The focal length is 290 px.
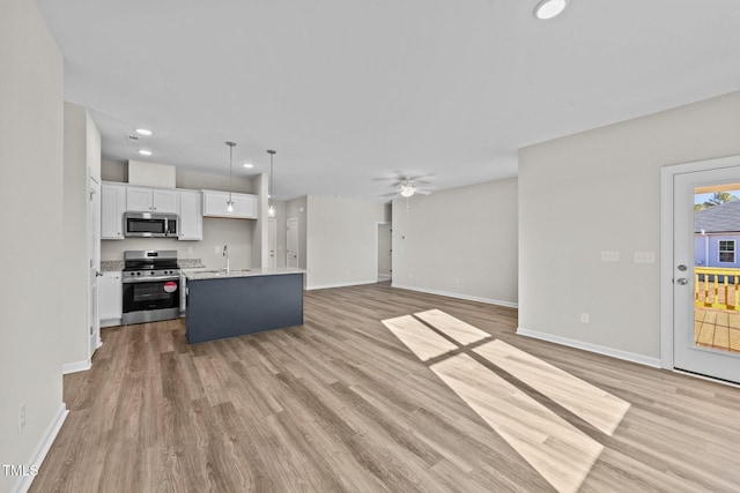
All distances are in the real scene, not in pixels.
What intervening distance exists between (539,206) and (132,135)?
570 cm

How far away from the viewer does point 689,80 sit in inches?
101

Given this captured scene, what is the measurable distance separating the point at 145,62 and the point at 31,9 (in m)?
0.69

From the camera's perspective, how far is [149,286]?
4840 mm

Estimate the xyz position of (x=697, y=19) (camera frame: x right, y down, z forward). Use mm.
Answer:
(2120, -1473, 1881)

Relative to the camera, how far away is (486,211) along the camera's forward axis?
265 inches

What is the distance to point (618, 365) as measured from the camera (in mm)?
3229

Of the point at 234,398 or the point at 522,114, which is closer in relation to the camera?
the point at 234,398

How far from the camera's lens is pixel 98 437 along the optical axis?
202cm

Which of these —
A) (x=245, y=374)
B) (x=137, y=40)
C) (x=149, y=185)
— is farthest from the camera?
(x=149, y=185)

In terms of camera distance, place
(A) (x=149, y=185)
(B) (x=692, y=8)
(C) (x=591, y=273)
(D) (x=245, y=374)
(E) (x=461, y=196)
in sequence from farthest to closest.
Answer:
(E) (x=461, y=196)
(A) (x=149, y=185)
(C) (x=591, y=273)
(D) (x=245, y=374)
(B) (x=692, y=8)

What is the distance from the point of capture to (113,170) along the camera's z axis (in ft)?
16.9

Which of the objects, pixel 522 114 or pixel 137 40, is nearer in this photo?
pixel 137 40

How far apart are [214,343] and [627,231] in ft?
17.7

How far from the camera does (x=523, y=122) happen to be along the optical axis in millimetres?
3461

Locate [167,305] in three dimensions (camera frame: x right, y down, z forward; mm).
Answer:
(-3511, 1020, 5031)

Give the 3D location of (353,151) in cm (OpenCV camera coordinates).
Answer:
(-26, -150, 459)

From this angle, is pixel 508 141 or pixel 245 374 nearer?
pixel 245 374

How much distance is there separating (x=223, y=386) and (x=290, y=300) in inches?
79.5

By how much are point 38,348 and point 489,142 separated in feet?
16.2

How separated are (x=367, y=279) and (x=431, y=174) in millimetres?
4706

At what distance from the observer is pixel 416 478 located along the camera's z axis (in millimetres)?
1661

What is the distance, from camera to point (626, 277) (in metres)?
3.40
